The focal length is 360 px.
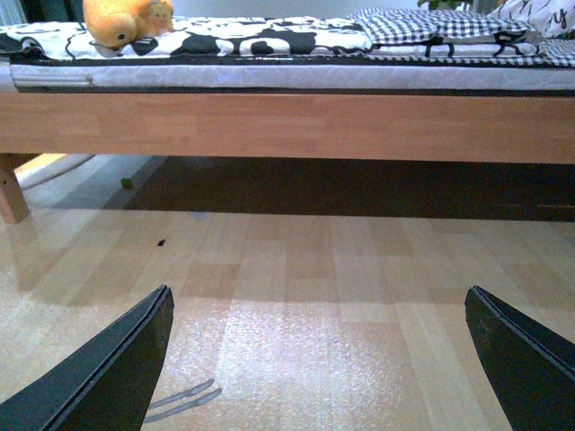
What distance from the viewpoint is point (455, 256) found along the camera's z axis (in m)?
1.02

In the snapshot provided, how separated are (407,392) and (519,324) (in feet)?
2.19

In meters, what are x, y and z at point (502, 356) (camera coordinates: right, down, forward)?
(0.052, 0.033, 0.086)

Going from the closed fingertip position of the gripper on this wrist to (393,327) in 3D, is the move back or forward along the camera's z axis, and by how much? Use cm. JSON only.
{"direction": "forward", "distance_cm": 70.8}

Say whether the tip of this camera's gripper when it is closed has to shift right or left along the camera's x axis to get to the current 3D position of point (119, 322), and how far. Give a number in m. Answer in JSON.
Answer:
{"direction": "left", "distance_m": 0.047}

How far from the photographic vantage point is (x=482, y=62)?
0.88 metres

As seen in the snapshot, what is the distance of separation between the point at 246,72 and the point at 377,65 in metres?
0.33

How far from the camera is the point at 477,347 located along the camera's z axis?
96 millimetres

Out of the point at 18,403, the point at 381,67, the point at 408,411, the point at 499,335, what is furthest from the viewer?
the point at 381,67

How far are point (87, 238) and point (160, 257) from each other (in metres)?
0.28

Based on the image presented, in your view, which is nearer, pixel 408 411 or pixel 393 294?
pixel 408 411

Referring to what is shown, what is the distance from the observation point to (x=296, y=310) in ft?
2.80

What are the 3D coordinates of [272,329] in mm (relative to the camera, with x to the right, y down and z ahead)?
(-34, 247, 800)

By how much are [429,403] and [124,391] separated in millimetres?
688

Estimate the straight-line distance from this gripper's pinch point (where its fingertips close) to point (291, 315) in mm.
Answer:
765

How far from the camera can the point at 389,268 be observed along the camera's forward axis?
0.99 metres

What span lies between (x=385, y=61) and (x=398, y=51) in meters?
0.04

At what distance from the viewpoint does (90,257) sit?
1.02 m

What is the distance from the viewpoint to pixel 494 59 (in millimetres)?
880

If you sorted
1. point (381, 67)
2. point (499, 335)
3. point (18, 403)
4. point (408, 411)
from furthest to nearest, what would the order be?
point (381, 67), point (408, 411), point (499, 335), point (18, 403)

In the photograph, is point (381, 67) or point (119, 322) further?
point (381, 67)

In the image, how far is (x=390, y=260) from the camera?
39.92 inches

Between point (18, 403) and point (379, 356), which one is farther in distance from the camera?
point (379, 356)

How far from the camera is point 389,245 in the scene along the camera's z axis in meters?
1.06

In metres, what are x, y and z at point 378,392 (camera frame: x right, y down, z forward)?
(0.167, 0.319, 0.655)

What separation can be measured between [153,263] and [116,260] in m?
0.11

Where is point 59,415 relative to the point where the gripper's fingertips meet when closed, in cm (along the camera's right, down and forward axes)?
(-4.6, 1.0, -4.1)
